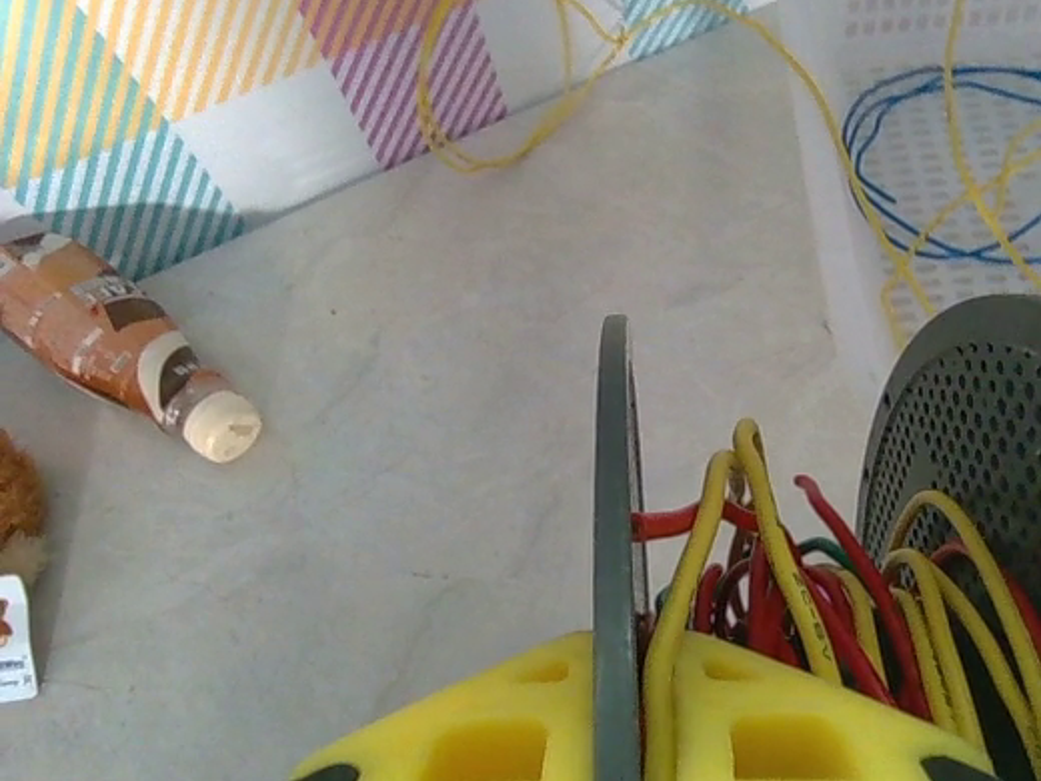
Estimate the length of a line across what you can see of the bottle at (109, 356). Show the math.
Real size ~ 5.2 cm
Opposite edges: (85, 389), (151, 301)
Apparent size = sqrt((151 - 85)**2 + (389 - 301)**2) = 110 px
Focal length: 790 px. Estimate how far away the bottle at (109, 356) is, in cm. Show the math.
Depth = focal length * real size / apparent size = 790 * 5.2 / 110 = 37.3 cm
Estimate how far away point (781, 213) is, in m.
0.433
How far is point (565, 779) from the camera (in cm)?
6.2
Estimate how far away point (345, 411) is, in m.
0.400
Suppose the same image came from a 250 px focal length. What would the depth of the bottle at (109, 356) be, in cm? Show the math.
Depth = focal length * real size / apparent size = 250 * 5.2 / 110 = 11.8 cm
